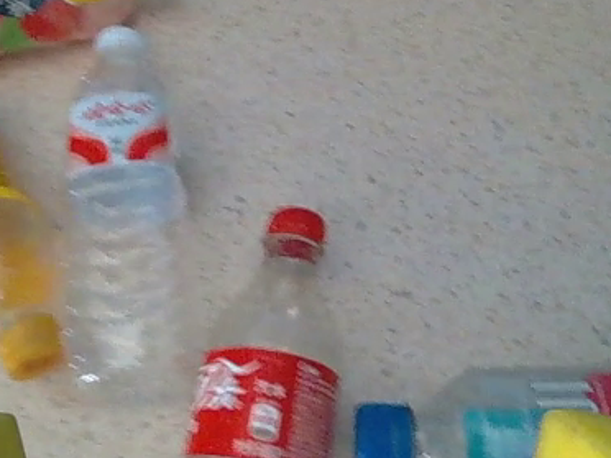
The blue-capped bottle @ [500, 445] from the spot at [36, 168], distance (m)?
0.307

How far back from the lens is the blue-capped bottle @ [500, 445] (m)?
0.267

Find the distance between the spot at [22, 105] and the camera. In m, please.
0.422

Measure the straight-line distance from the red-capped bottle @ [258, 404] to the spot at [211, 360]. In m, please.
0.033

